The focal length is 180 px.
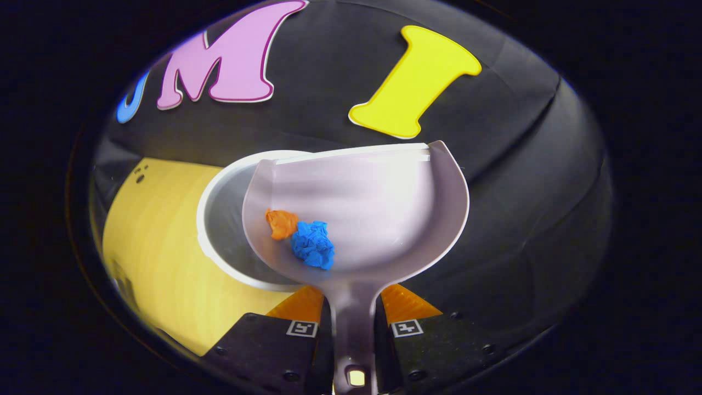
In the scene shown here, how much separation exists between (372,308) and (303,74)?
342mm

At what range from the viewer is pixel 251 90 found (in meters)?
0.214

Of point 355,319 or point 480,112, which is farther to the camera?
point 480,112

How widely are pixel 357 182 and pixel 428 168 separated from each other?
7.4 centimetres

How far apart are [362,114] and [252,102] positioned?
213 mm

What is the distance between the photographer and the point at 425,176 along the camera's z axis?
0.530ft

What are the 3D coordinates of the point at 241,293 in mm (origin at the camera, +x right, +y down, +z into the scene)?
(-201, 190, 231)

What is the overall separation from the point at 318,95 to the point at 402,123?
6.49 inches

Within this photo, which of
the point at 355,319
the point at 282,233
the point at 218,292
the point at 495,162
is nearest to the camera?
the point at 355,319

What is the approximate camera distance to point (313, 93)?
0.791 feet

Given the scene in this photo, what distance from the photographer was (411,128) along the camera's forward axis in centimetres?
29.9

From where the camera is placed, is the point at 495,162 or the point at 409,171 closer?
the point at 409,171

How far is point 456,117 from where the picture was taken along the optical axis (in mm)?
256

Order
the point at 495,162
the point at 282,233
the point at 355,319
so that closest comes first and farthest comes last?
the point at 355,319, the point at 282,233, the point at 495,162

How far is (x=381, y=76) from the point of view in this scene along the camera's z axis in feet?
0.681

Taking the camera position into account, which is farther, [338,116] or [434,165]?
[338,116]

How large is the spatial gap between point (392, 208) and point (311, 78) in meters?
0.262

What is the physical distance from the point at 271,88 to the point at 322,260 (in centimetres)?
31.4

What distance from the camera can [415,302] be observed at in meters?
0.091

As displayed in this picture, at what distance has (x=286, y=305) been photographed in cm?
8.8

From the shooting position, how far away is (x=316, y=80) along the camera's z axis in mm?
219

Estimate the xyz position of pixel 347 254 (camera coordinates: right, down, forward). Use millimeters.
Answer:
(-4, 52, 148)

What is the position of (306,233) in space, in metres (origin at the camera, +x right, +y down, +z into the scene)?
(-0.041, 0.033, 0.154)
